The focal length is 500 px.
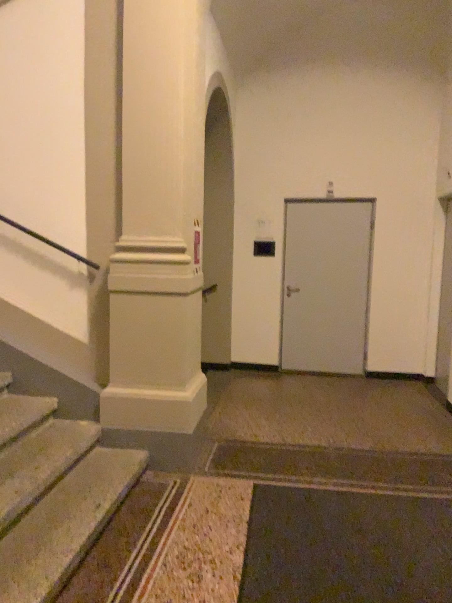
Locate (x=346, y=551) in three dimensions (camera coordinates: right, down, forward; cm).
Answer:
(58, 124, 242)

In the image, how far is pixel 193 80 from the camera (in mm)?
3330

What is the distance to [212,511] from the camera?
9.12 feet

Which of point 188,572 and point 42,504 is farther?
point 42,504

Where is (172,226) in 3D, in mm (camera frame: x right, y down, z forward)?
(-339, -438, 3197)

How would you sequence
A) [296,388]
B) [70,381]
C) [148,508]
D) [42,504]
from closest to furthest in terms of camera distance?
[42,504]
[148,508]
[70,381]
[296,388]

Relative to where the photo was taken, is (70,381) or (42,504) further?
(70,381)

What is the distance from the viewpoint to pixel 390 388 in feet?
16.2

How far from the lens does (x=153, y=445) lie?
10.7ft

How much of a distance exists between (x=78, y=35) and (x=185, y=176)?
1.19 m

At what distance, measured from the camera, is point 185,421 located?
10.7 ft

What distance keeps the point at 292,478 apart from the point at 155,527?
3.29 feet

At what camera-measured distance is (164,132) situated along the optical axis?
3164 mm

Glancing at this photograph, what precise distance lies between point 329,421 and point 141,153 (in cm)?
259

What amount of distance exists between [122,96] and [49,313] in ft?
5.05

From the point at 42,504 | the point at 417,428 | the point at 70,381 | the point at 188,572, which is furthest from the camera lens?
the point at 417,428

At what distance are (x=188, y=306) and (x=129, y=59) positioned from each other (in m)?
1.61

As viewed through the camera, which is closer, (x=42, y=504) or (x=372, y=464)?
(x=42, y=504)

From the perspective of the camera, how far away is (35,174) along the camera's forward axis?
11.2 ft

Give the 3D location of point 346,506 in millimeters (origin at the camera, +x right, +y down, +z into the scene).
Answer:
(694, 1212, 2875)

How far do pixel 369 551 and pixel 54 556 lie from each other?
58.1 inches

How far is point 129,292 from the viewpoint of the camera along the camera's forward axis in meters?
3.23

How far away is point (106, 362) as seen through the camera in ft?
11.3
